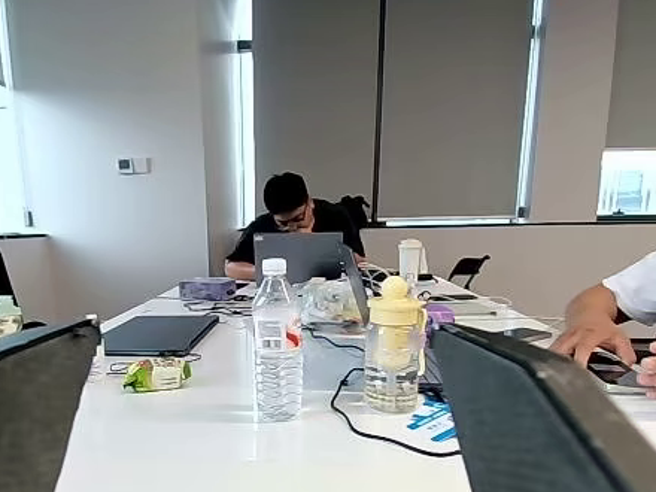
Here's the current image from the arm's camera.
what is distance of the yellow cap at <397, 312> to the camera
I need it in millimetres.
roughly 645 mm
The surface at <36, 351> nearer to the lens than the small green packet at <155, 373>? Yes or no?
yes
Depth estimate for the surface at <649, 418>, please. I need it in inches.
roughly 25.2 in
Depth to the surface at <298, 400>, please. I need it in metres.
roughly 0.615 m
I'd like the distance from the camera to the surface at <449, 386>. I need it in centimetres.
roughly 9.0 cm
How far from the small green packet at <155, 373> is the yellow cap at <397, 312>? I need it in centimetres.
roughly 40.4 cm
